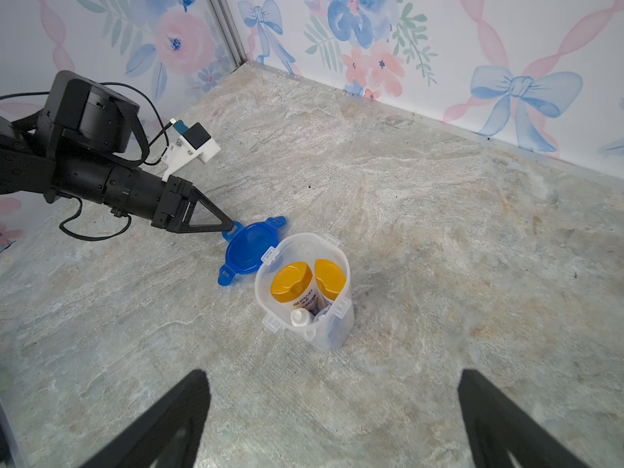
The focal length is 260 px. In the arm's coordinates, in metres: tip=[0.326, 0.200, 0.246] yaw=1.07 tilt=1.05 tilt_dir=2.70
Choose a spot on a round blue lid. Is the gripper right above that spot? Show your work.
Round blue lid: at (247, 249)
Going straight down, the gripper lands at: (362, 409)
Offset right in the picture: about -0.169 m
Offset up in the picture: about 0.195 m
Picture right, in the arm's axes = (cos(yaw), sin(yaw)) = (cos(1.07), sin(1.07)) = (0.480, 0.877)
Picture up, in the arm's axes = (-sin(yaw), cos(yaw)) = (-0.877, 0.480)
Move = offset right * picture right + offset up * picture up = -0.169 * (0.480, 0.877) + 0.195 * (-0.877, 0.480) = (-0.252, -0.055) m
Goal = tip + move = (0.326, 0.200) + (-0.252, -0.055) = (0.074, 0.145) m
Length of the move = sqrt((-0.252)^2 + (-0.055)^2) = 0.258 m
Lined up (within 0.02 m)? 0.258 >= 0.02, so no
